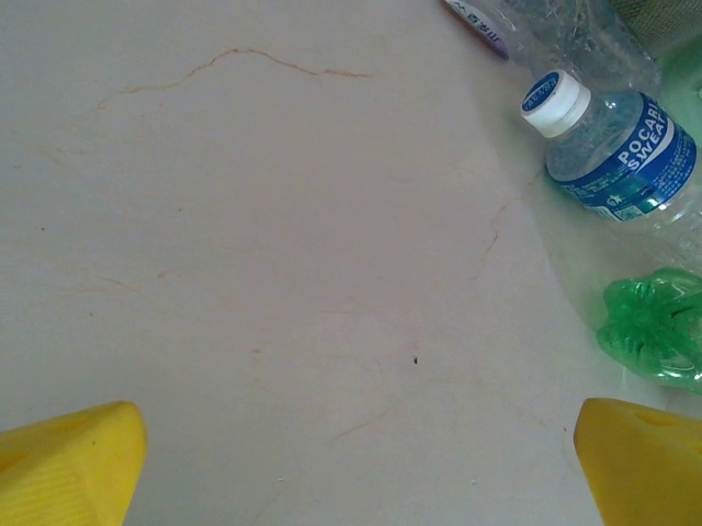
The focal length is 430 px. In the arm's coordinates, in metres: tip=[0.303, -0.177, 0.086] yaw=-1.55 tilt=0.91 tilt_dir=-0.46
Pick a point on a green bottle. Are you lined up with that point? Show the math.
Green bottle: at (652, 331)
Spot straight below the gripper: (259, 418)
Gap right in the image ≈ 0.191 m
Gap up in the image ≈ 0.038 m
Image right, in the arm's axes = (cos(yaw), sin(yaw)) = (cos(-1.55), sin(-1.55)) = (0.021, -1.000)
Image up, in the arm's axes = (-sin(yaw), cos(yaw)) = (1.000, 0.021)
Move = gap right * image right + gap up * image up = 0.191 * (0.021, -1.000) + 0.038 * (1.000, 0.021) = (0.042, -0.190) m
Target = tip + move = (0.303, -0.177) + (0.042, -0.190) = (0.345, -0.367) m
Distance to move = sqrt(0.042^2 + (-0.190)^2) = 0.195 m
Lined up (within 0.02 m)? 0.195 >= 0.02, so no
